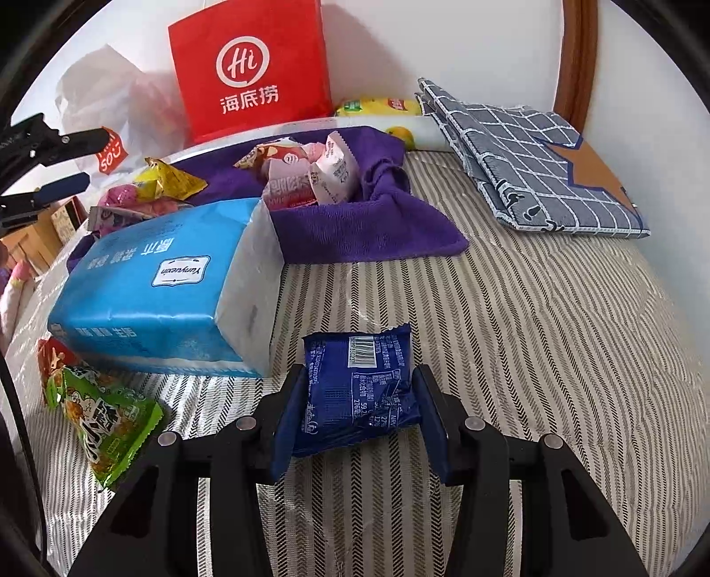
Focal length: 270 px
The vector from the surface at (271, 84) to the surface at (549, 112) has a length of 45.3 cm.
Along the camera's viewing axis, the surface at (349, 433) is 9.5 cm out.
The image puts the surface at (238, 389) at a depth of 12.2 cm.
